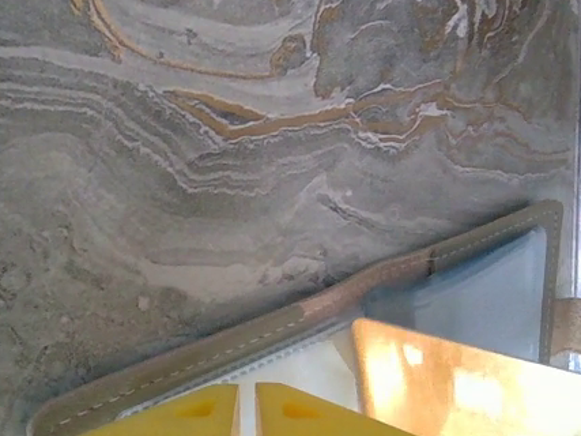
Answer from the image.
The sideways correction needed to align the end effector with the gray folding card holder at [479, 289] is 6.7 centimeters right.
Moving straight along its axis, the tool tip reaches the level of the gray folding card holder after 6.0 centimeters.
